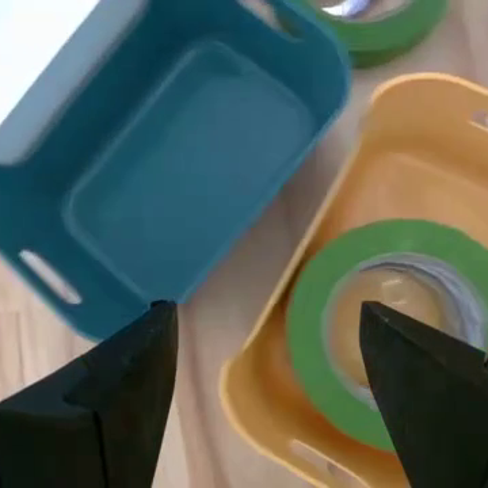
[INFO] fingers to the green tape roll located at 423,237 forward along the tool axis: 4.7in
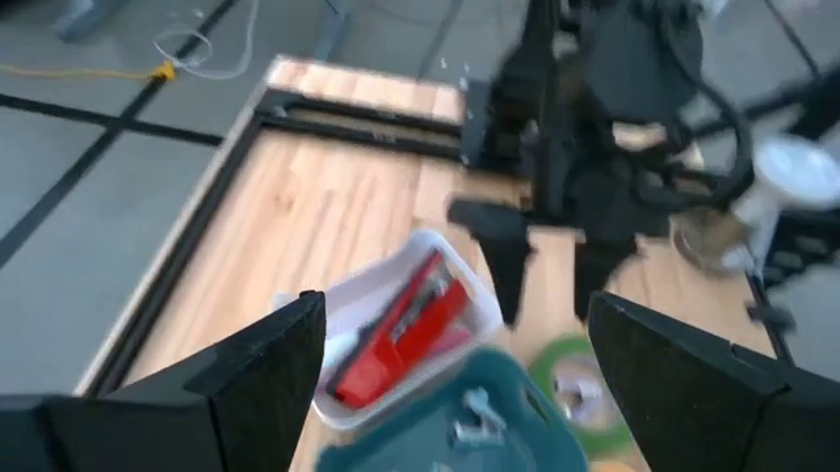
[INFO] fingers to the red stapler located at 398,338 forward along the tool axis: 9.9in
